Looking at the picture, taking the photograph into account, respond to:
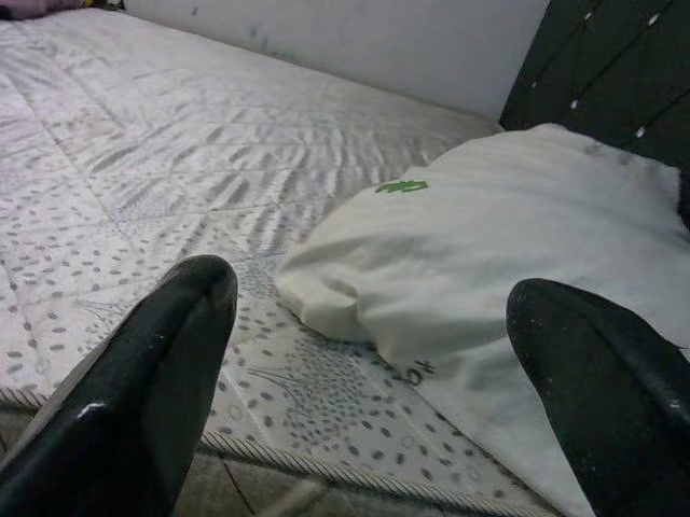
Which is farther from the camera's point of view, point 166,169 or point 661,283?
point 166,169

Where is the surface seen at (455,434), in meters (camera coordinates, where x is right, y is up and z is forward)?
(0.081, -0.134, 0.328)

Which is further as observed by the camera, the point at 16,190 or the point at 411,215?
the point at 16,190

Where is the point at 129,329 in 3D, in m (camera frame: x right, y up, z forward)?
(-0.034, -0.011, 0.068)

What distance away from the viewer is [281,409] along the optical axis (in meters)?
0.303

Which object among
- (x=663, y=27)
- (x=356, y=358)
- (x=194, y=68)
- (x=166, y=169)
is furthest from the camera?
(x=194, y=68)

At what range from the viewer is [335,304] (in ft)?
1.140

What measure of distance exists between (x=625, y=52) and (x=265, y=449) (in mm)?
998

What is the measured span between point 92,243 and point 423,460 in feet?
1.107

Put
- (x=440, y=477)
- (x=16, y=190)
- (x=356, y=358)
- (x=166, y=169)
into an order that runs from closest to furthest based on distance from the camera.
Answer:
(x=440, y=477)
(x=356, y=358)
(x=16, y=190)
(x=166, y=169)

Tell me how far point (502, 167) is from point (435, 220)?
12.9cm

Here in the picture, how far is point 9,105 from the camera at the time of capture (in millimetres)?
598

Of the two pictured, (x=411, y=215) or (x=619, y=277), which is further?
(x=411, y=215)

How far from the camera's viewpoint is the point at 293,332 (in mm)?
371

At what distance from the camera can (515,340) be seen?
0.101m

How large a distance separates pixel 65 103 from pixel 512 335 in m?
0.760

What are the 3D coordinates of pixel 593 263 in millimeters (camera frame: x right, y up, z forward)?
(182, -5, 323)

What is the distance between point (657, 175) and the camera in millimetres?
568

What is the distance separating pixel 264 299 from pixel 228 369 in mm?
90

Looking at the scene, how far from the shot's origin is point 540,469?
292mm

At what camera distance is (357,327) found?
13.81 inches

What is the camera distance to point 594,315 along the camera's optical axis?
0.249ft
